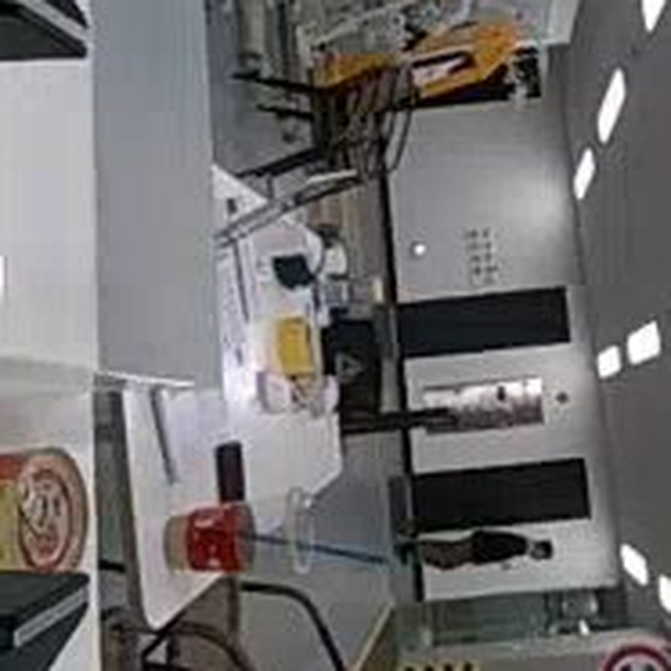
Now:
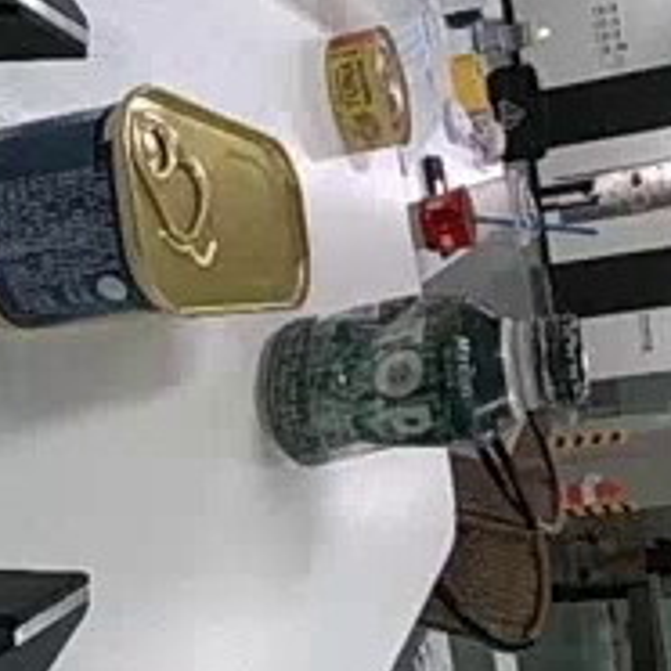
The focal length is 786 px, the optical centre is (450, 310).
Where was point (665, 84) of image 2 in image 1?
[531, 306]
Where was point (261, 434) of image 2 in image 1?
out of view
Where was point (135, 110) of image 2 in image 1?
out of view
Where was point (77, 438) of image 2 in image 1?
out of view
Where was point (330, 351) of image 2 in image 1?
out of view
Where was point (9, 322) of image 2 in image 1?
out of view
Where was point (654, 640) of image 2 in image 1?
out of view
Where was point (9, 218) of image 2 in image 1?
out of view
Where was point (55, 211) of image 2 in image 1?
out of view
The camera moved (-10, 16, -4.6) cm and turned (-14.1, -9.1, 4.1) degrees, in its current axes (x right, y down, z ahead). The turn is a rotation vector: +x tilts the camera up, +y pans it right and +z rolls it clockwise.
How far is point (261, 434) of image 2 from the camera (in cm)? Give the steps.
Same point in image 1: out of view, so can't triangulate
Depth ≈ 32.4 cm
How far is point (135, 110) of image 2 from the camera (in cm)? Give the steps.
Same point in image 1: out of view, so can't triangulate
Depth ≈ 18.0 cm
